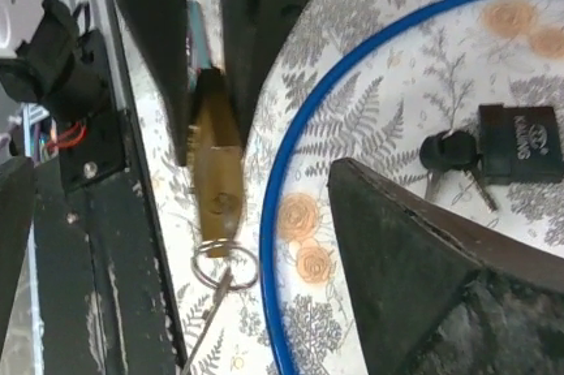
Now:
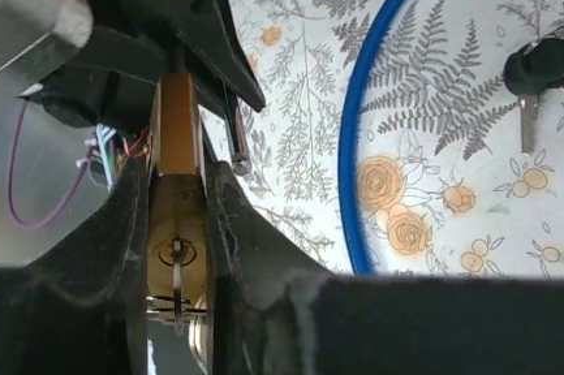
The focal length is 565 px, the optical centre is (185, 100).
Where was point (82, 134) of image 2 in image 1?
[10, 110]
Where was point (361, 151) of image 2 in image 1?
[287, 187]
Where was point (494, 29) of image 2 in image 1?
[418, 112]
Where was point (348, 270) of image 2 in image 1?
[254, 287]
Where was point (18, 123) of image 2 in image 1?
out of view
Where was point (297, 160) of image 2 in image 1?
hidden
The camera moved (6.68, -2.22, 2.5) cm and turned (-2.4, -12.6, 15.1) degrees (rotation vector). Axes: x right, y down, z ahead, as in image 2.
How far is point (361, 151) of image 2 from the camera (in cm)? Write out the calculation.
Match in image 1: (287, 187)
Lens distortion: small
Corrected for the turn = (287, 187) rotated by (2.4, 12.6, -15.1) degrees = (439, 120)
Parallax in x = 439 − 361 = 78 px
Pixels from centre = 439 − 185 = 254 px
Depth = (focal length × move right − pixels from centre × move ahead) / parallax = (565 × 6.68 − 254 × 2.5) / 78 = (3774.2 − 635) / 78 = 3139.2 / 78 = 40.2 cm
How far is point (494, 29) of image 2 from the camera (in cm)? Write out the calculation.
Match in image 1: (418, 112)
Lens distortion: small
Corrected for the turn = (418, 112) rotated by (2.4, 12.6, -15.1) degrees = (571, 2)
Parallax in x = 571 − 494 = 77 px
Pixels from centre = 571 − 185 = 386 px
Depth = (focal length × move right − pixels from centre × move ahead) / parallax = (565 × 6.68 − 386 × 2.5) / 77 = (3774.2 − 965) / 77 = 2809.2 / 77 = 36.5 cm
